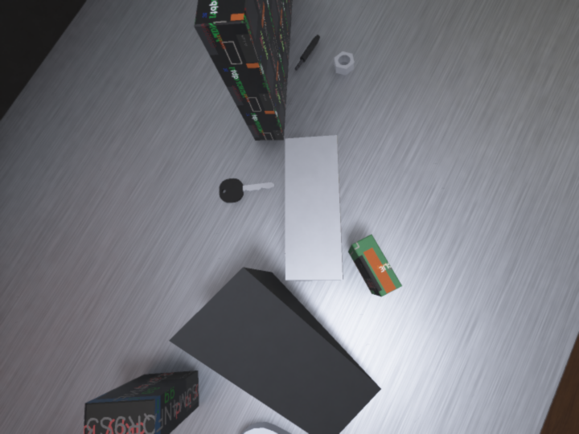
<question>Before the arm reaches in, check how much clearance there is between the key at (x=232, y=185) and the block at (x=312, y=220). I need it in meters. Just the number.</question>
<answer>0.022</answer>
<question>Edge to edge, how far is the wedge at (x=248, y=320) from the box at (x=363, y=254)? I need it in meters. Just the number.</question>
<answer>0.052</answer>
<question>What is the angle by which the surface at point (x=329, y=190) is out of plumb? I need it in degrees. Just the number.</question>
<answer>90</answer>
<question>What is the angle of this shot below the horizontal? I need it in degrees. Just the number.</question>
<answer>75</answer>
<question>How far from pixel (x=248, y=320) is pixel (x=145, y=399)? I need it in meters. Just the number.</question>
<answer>0.094</answer>
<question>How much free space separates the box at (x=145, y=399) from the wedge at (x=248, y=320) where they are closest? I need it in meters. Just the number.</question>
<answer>0.046</answer>
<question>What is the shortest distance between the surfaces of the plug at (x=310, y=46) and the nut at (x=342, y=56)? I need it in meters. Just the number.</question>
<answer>0.029</answer>
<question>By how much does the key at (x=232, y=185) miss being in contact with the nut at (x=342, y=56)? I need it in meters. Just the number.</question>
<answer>0.141</answer>
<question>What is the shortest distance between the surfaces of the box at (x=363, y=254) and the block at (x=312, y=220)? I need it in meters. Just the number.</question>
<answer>0.008</answer>
